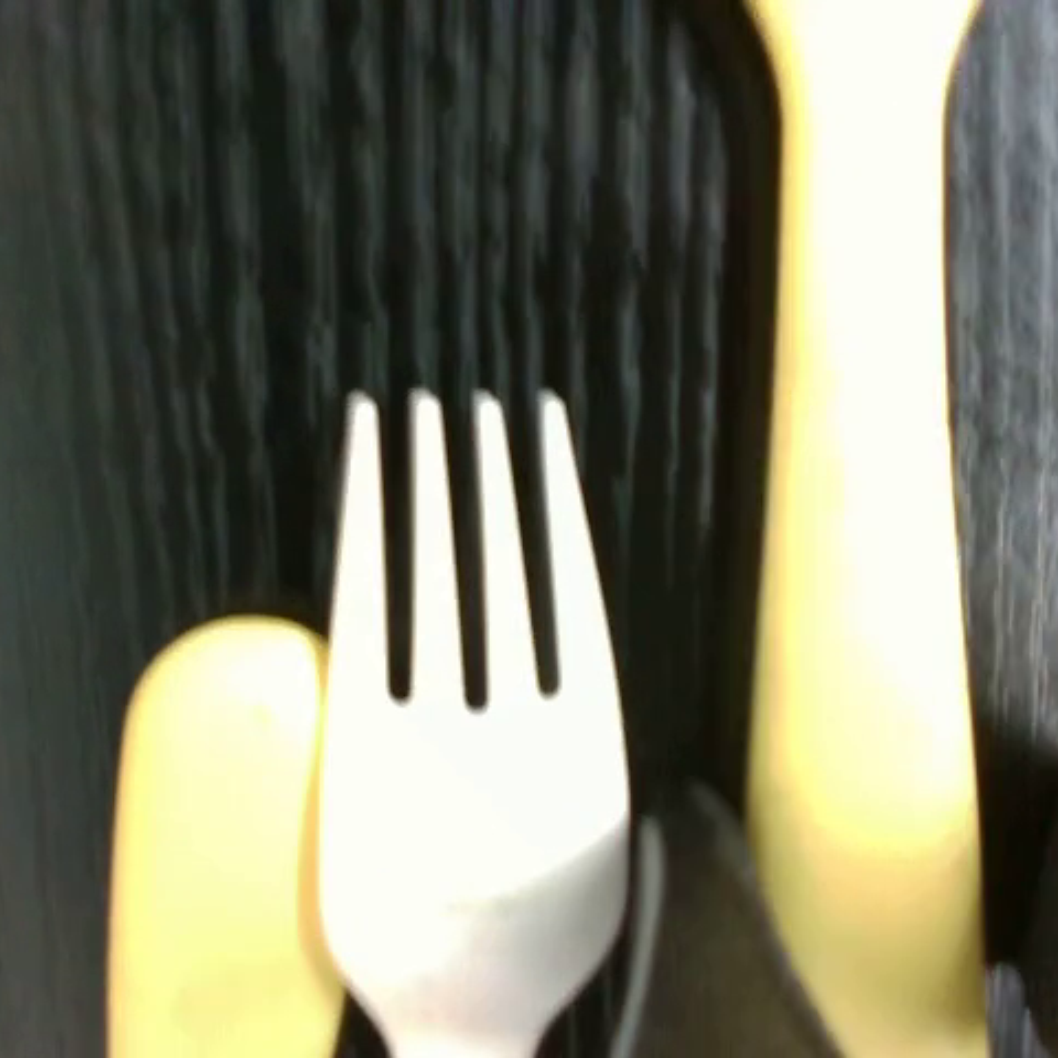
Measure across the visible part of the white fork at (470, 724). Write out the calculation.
Actual size ≈ 2.5 cm
Opposite edges: (327, 724), (622, 724)
Size in pixels = 622 - 327 = 295 px
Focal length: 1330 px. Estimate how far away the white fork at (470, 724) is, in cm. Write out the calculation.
Distance = focal length · actual size / size in pixels = 1330 · 2.5 / 295 = 11.3 cm
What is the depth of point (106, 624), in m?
0.118
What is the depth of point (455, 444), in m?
0.113
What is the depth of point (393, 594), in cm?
11.3
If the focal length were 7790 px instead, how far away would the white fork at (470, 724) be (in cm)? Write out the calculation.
Distance = focal length · actual size / size in pixels = 7790 · 2.5 / 295 = 66.0 cm
